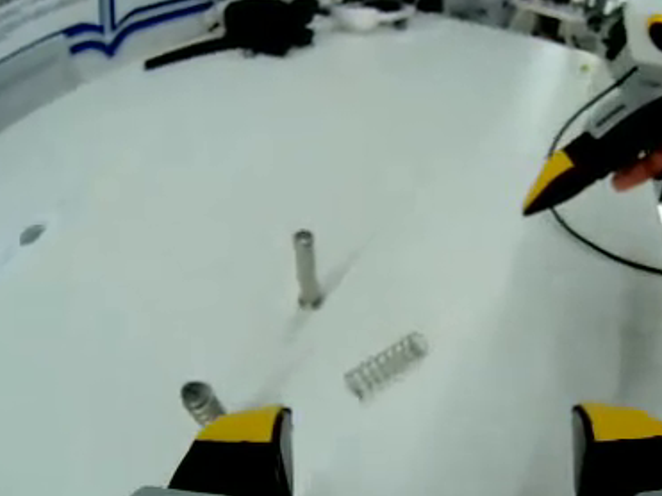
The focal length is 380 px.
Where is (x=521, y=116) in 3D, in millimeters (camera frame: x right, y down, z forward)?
(285, -204, 501)

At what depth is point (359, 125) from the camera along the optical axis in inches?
18.05

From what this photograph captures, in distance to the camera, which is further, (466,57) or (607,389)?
(466,57)

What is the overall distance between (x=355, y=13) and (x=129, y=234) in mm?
871

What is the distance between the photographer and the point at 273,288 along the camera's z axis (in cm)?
26.5

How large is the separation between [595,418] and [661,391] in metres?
0.180

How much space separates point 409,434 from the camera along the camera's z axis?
0.597ft

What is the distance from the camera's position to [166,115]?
51.2 centimetres

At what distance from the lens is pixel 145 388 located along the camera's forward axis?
0.677 ft

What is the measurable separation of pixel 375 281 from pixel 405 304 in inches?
1.13

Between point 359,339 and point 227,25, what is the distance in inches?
36.82

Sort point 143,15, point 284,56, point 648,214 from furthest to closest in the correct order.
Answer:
point 143,15, point 284,56, point 648,214

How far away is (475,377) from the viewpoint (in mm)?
204

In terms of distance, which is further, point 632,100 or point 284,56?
point 284,56

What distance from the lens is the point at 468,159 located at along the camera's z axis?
39.3 cm

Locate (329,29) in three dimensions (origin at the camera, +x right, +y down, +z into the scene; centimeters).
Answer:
(-3.7, -63.1, 98.0)

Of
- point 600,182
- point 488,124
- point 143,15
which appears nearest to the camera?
point 600,182

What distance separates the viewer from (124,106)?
22.30 inches

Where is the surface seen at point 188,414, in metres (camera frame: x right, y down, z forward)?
(-0.088, 0.095, 0.195)

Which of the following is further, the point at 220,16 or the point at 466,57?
the point at 220,16

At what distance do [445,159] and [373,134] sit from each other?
0.094m

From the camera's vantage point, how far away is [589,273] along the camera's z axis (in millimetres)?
256

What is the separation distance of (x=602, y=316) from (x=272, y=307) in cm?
23.8
